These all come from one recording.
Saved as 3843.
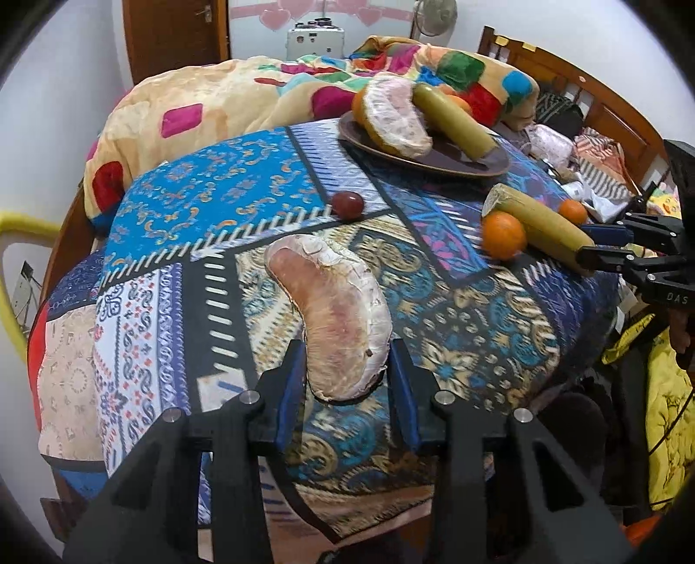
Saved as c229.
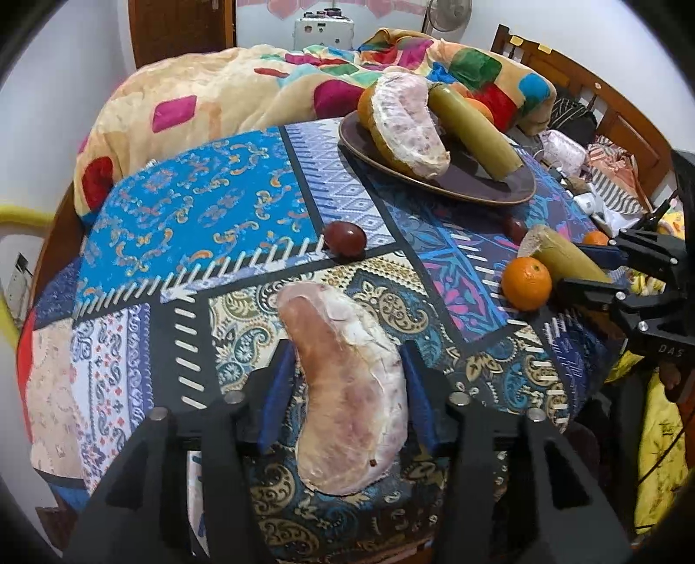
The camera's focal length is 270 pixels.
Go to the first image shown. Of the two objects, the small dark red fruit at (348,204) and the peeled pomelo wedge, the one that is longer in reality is the peeled pomelo wedge.
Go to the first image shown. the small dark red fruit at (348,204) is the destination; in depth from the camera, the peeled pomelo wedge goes farther
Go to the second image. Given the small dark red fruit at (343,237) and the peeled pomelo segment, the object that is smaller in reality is the small dark red fruit.
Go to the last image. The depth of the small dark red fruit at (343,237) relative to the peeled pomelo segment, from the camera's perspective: farther.
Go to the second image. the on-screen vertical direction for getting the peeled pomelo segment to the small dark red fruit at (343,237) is up
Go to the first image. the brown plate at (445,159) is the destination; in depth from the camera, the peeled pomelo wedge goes farther
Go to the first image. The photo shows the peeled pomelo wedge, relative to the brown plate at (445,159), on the left.
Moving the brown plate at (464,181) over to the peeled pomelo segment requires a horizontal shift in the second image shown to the left.
